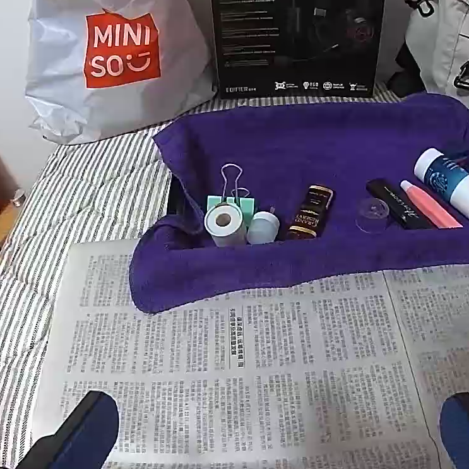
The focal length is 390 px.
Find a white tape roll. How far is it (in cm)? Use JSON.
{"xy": [223, 220], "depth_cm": 29.5}
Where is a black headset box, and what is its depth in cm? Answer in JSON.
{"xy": [297, 1], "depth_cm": 36.6}
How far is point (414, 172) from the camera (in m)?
0.352
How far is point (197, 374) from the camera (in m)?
0.253
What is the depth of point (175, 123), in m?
0.374
